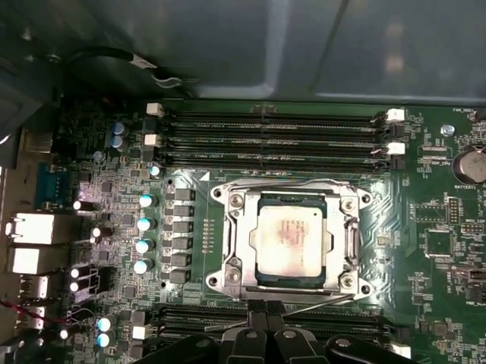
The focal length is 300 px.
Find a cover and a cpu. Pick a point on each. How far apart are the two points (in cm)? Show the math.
Cover: pixel (351, 237), depth ≈ 18.2 cm
Cpu: pixel (292, 240), depth ≈ 18.2 cm
Difference in the image plane ≈ 3.6 cm
Depth difference = 18.2 - 18.2 = 0.0 cm
Total distance = √(difference in the image plane² + depth difference²) = √(3.6² + 0.0²) = 3.6 cm
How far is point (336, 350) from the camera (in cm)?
9.5
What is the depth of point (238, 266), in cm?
18.6
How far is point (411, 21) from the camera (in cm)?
11.9
